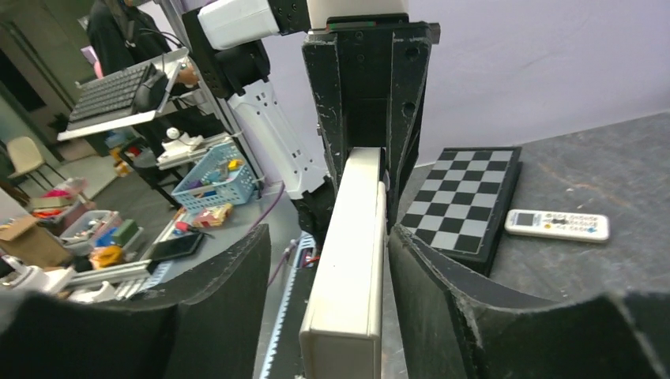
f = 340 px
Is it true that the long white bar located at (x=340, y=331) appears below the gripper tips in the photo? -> Yes.
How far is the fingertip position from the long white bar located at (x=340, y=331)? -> 2.1 inches.
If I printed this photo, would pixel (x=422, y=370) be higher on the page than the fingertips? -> No.
